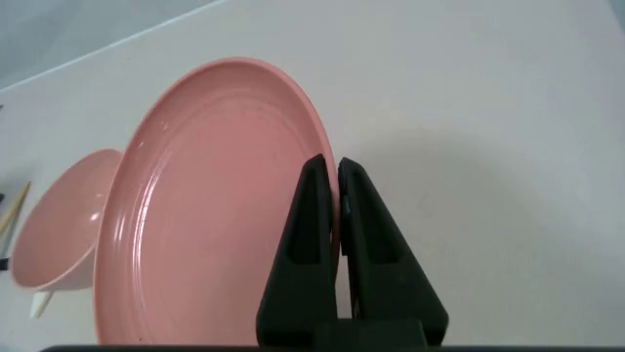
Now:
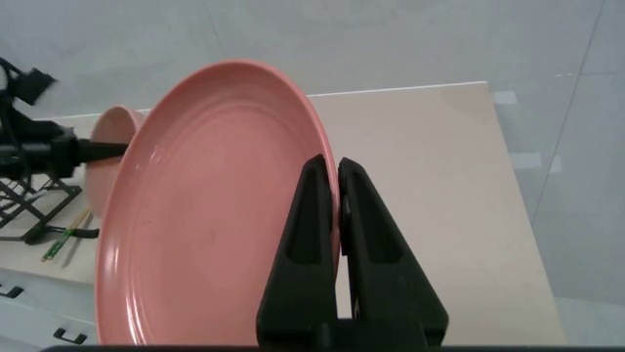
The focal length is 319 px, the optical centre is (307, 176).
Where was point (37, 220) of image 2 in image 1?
out of view
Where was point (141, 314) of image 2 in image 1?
moved
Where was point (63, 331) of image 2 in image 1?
hidden
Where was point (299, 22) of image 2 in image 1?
out of view
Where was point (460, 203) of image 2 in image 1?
[521, 142]
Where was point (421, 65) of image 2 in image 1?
out of view
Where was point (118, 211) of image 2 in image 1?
moved
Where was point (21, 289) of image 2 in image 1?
out of view
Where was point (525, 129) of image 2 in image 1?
out of view
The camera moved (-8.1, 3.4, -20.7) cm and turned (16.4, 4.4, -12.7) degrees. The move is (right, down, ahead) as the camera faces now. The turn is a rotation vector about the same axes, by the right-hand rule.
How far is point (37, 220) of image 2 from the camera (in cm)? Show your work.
Match in image 1: out of view, so can't triangulate
Estimated depth ≈ 65.5 cm
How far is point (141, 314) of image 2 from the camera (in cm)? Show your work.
Match in image 1: it moved, so can't triangulate
Estimated depth ≈ 17.1 cm
